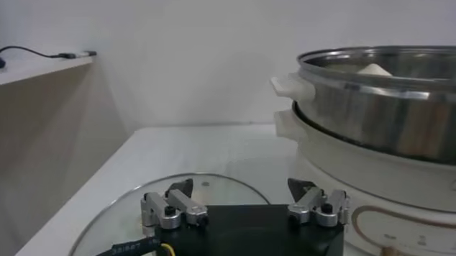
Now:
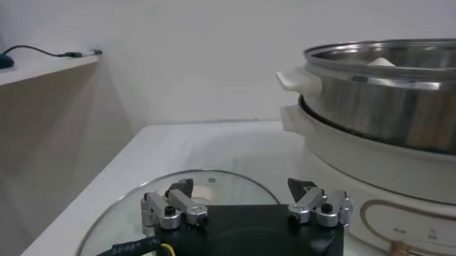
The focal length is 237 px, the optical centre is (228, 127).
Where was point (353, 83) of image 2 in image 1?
[345, 90]
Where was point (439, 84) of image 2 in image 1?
[428, 94]
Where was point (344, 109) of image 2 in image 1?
[337, 116]
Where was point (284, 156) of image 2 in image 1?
[278, 160]
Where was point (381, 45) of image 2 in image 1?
[374, 51]
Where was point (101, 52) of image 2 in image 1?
[95, 54]
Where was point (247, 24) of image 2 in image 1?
[243, 28]
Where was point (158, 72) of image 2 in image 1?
[153, 75]
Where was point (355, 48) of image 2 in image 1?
[348, 54]
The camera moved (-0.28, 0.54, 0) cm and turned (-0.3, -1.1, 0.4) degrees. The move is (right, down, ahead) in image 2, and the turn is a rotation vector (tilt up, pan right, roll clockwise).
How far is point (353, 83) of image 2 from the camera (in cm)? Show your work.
In image 1: (345, 90)
Lens distortion: small
Without the rotation = (345, 90) rotated by (0.3, 1.1, -0.4) degrees = (351, 88)
Parallax in y = 88 − 83 = 5 px, too small to triangulate
Depth by eye ≈ 23.7 cm
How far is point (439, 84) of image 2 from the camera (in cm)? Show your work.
In image 1: (428, 94)
Lens distortion: small
Without the rotation = (428, 94) rotated by (0.3, 1.1, -0.4) degrees = (436, 91)
Parallax in y = 91 − 84 = 7 px, too small to triangulate
Depth by eye ≈ 18.9 cm
